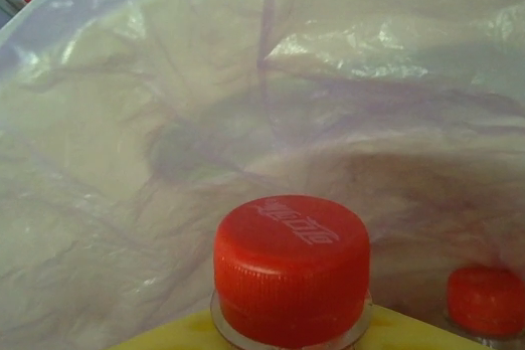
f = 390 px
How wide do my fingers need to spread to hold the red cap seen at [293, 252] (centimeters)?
2.7 centimetres
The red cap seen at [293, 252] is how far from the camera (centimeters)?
6.5 centimetres
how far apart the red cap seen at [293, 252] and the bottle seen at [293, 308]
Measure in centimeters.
0.9 centimetres
